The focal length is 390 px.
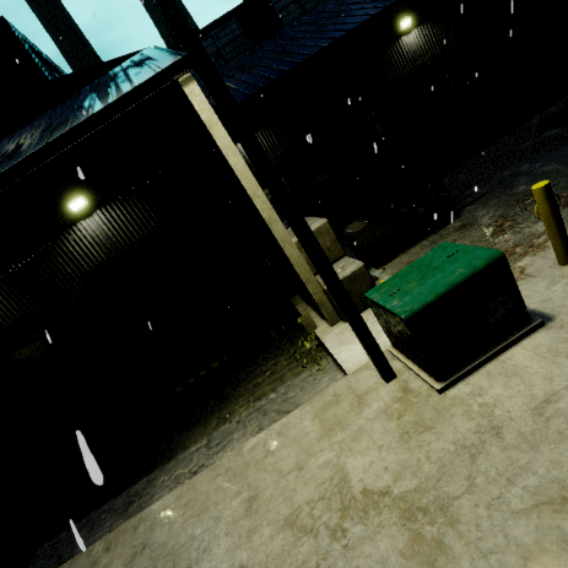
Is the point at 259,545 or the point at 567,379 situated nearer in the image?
the point at 567,379

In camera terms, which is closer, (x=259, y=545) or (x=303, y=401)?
(x=259, y=545)

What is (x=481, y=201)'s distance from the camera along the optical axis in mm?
9863

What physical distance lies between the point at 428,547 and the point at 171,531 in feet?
11.7

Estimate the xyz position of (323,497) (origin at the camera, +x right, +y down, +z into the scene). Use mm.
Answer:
(435, 2341, 4064)

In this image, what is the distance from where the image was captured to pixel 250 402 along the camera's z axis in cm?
854

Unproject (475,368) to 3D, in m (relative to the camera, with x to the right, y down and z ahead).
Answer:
(2.26, 1.01, 4.45)

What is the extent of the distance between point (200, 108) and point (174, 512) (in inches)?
262

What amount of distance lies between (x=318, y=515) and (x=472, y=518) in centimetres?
158

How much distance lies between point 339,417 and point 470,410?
176cm

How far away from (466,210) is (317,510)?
848cm

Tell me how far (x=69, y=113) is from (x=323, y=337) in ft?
24.0

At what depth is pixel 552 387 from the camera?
144 inches

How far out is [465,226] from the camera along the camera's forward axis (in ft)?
29.6

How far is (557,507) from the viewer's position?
270 cm

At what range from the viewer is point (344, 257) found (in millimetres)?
9103

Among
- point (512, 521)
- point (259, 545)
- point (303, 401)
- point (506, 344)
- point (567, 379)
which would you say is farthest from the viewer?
point (303, 401)

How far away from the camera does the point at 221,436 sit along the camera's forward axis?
7.89m

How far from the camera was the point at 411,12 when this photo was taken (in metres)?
19.2

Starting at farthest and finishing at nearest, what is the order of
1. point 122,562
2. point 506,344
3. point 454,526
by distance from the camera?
1. point 122,562
2. point 506,344
3. point 454,526

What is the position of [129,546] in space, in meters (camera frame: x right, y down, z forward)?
(-2.15, 3.68, 5.25)

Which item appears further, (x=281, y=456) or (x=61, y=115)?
(x=61, y=115)

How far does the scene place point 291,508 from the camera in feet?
13.7
